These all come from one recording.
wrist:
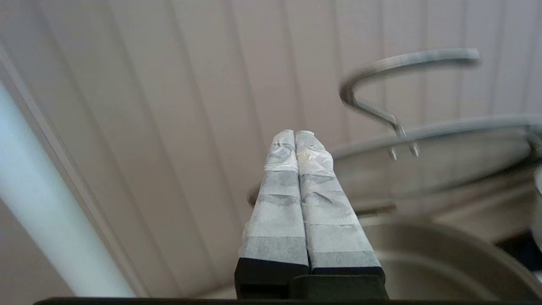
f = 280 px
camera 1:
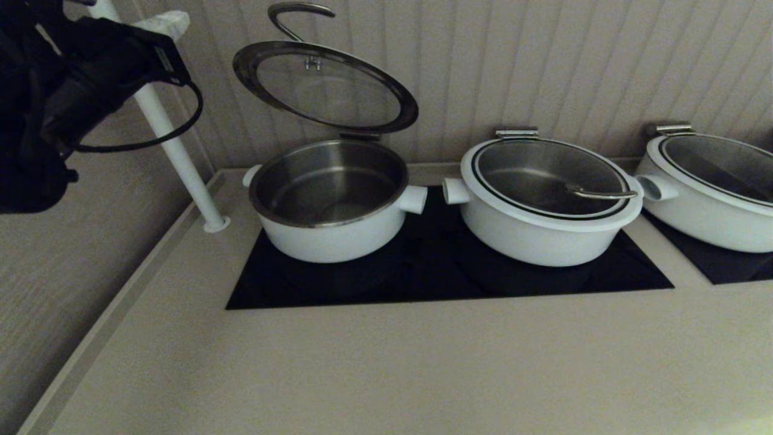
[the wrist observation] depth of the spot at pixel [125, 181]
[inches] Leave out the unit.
17.2
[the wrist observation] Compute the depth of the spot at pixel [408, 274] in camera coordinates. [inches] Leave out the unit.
18.0
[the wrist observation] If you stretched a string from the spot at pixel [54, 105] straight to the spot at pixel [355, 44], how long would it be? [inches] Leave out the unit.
17.6
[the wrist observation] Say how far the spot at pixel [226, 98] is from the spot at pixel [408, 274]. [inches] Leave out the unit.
16.2
